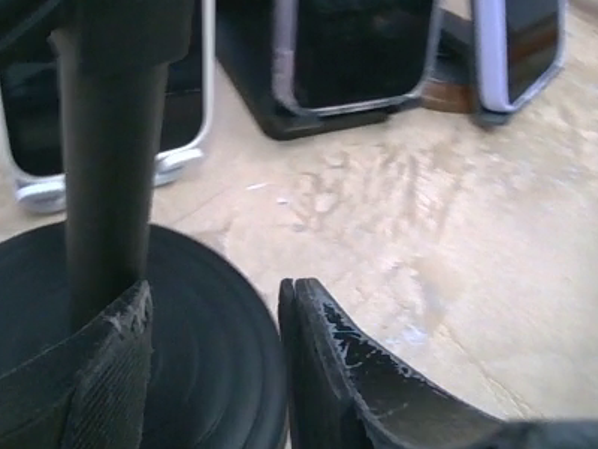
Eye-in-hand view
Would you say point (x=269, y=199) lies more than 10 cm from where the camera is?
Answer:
yep
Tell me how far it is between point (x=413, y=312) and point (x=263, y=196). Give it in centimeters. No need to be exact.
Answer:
7 cm
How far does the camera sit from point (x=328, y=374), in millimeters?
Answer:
95 mm
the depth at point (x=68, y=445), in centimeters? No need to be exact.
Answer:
8 cm
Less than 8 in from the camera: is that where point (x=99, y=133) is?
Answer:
yep
